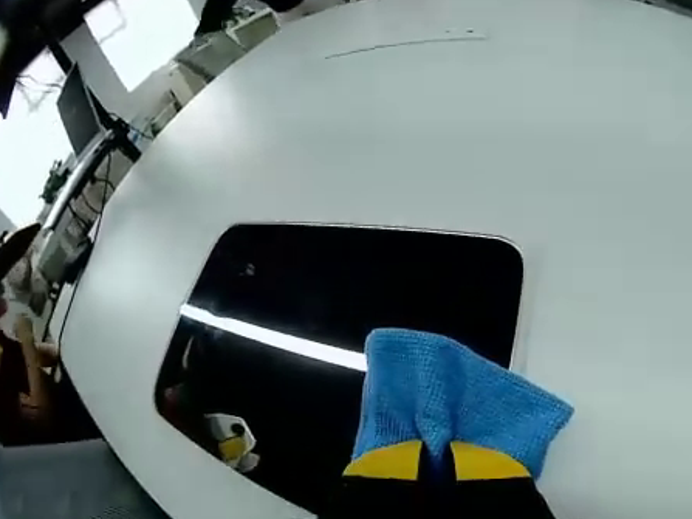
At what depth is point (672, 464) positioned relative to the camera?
0.209 ft

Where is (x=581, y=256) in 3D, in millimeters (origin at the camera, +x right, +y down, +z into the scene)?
(121, -5, 138)

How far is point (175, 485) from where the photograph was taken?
158 mm

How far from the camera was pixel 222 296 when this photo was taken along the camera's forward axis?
0.720ft

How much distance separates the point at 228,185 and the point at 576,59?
0.413 metres

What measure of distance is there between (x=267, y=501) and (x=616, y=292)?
0.692ft

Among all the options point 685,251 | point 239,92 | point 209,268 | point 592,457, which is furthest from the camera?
point 239,92

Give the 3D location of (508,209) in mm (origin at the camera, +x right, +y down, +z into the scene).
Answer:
(93, -31, 171)

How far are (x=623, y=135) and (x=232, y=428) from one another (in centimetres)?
34.0

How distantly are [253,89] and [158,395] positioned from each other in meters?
0.506

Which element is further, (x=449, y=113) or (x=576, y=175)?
(x=449, y=113)

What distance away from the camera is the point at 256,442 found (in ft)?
0.492

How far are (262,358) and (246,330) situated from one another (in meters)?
0.024

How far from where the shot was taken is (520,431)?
90mm

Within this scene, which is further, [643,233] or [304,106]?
[304,106]

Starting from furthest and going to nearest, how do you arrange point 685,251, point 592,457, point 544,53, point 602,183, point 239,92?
point 239,92 > point 544,53 > point 602,183 > point 685,251 > point 592,457

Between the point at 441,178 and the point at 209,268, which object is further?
the point at 209,268

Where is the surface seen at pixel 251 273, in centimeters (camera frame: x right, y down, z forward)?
(-6.6, 0.8, 21.9)

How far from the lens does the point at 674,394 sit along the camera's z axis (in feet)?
0.263

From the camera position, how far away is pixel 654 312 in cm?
10.5

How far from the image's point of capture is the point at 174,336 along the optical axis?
0.731 feet

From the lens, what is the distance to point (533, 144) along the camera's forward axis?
0.196m

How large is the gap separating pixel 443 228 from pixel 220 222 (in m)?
0.198
